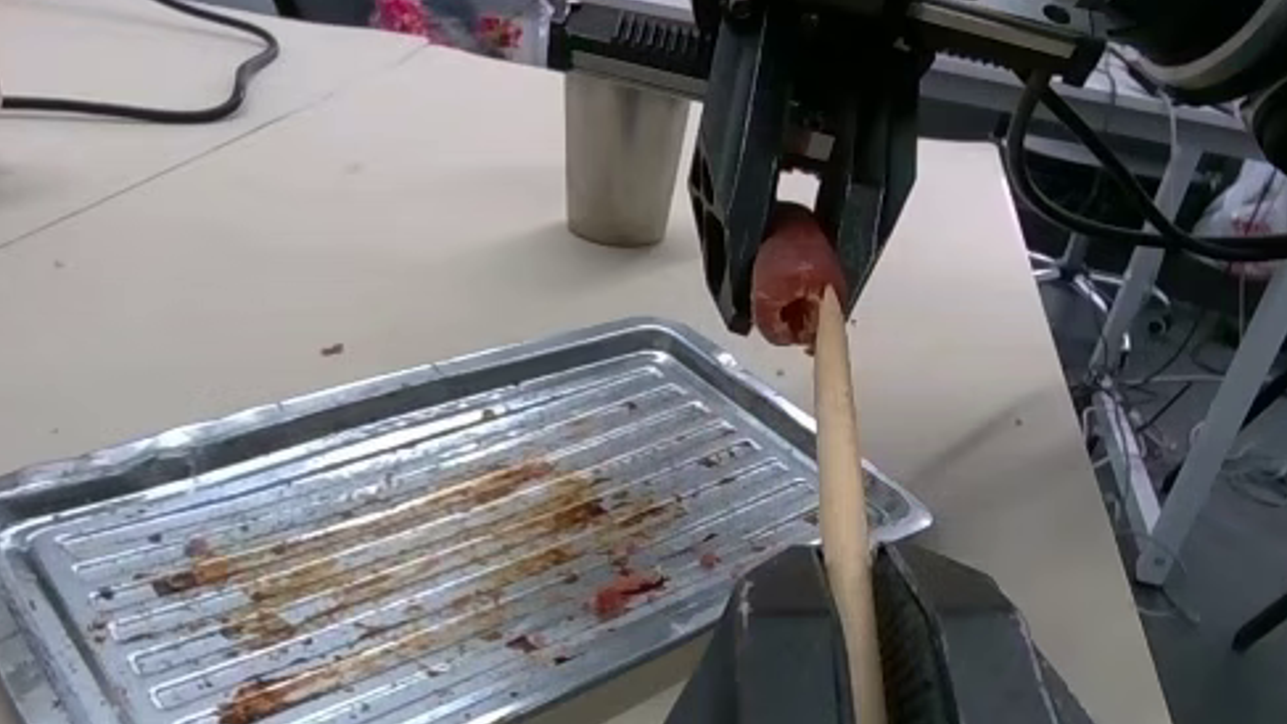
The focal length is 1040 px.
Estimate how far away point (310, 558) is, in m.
0.267
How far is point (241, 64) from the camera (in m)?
0.632
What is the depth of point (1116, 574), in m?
0.337
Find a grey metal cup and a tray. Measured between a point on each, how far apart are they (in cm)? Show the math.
Grey metal cup: pixel (630, 159), depth ≈ 46.0 cm
Tray: pixel (249, 646), depth ≈ 23.9 cm
Gap across the image ≈ 19.7 cm
Depth gap = 46.0 - 23.9 = 22.1 cm
Distance = √(gap across the image² + depth gap²) = √(19.7² + 22.1²) = 29.6 cm
